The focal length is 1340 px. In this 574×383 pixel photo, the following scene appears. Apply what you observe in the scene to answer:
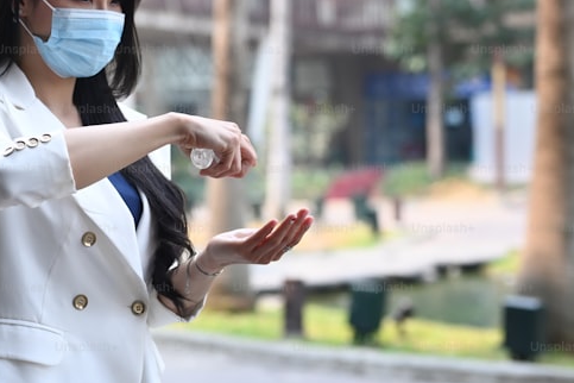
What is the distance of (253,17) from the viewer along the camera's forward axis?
113 ft

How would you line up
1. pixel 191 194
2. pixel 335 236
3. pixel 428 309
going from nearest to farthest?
pixel 428 309 → pixel 335 236 → pixel 191 194

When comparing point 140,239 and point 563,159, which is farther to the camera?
point 563,159

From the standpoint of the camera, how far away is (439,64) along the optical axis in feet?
108

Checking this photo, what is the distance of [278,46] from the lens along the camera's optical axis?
81.3 ft

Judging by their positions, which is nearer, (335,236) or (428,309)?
(428,309)

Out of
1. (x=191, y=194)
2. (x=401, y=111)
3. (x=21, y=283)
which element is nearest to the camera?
(x=21, y=283)

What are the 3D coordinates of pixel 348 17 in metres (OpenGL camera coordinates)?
(1.82, 5.12, -39.37)

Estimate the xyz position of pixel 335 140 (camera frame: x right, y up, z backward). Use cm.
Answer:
(158, 164, -4347)

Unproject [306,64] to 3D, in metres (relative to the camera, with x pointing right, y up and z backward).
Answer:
(0.62, 4.12, -43.65)

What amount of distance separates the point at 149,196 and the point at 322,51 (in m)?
39.0

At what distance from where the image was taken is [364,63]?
1709 inches

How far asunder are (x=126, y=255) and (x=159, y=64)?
4191 cm

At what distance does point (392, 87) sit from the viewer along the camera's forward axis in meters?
43.0

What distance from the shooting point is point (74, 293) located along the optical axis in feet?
8.50

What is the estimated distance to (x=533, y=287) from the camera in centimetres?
1079

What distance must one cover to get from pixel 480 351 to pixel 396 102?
1291 inches

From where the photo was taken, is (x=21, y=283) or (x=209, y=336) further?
(x=209, y=336)

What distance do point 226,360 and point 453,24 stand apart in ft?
72.4

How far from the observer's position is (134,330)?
2689mm

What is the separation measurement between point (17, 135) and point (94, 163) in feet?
1.09

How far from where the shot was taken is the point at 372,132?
43.8 m

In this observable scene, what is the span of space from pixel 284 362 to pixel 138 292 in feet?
27.0
